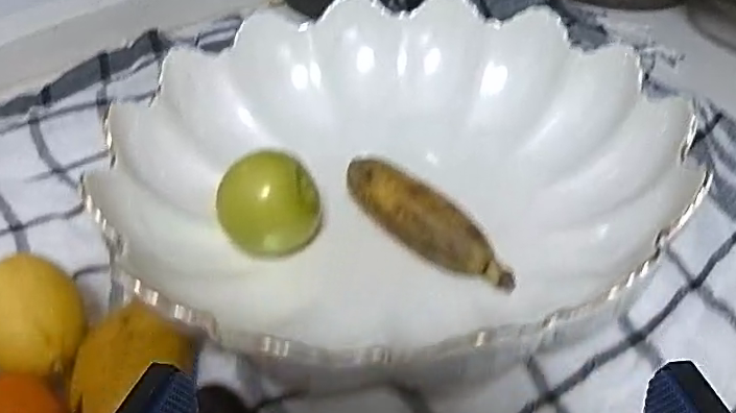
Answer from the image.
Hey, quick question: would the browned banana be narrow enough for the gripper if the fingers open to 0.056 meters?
Yep.
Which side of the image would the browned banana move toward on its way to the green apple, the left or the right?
Left.
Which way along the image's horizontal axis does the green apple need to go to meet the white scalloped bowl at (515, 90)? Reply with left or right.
Right.
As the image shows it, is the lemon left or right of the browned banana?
Left.
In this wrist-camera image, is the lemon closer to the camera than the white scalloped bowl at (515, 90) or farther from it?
Closer.
